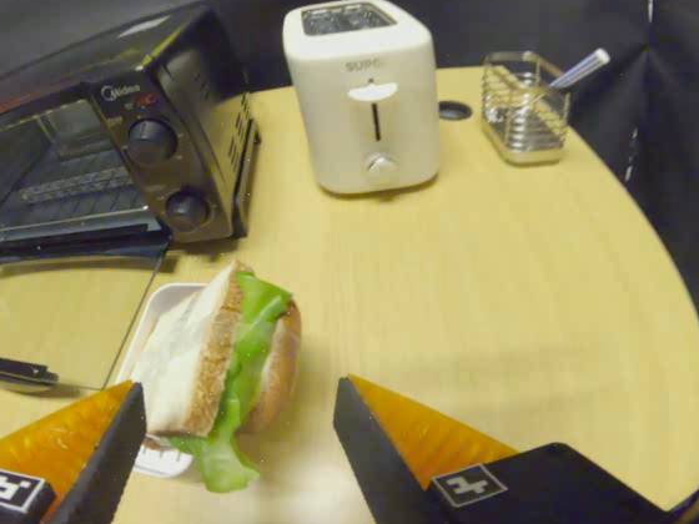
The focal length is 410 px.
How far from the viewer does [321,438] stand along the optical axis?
225mm

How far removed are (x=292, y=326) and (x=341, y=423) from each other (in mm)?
60

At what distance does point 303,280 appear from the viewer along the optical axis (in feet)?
1.01

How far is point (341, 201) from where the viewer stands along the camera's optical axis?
36.6 cm

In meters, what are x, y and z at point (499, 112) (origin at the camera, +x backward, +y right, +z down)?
(-0.370, 0.167, -0.163)

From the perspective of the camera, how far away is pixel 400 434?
11.1cm

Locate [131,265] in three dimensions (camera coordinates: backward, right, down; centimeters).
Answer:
(-33.3, -20.0, 0.6)

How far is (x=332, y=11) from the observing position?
0.33 m

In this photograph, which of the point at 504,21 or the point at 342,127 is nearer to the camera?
the point at 342,127

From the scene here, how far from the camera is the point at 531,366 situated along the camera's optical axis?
9.57 inches

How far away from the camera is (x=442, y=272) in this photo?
0.30m

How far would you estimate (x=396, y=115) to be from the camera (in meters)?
0.29

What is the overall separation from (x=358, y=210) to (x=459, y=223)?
0.299ft

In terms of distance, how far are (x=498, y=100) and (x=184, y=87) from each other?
310 millimetres

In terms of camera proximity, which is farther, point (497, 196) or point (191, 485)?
point (497, 196)

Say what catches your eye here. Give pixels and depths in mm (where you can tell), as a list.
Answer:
- black electric oven (101, 154): 383 mm
- small white tray (151, 334)
- white toaster (363, 91): 270 mm
- wire holder (526, 104)
- round wooden table (482, 297): 284 mm

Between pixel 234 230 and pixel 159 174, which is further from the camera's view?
pixel 234 230

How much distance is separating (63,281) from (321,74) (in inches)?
13.02
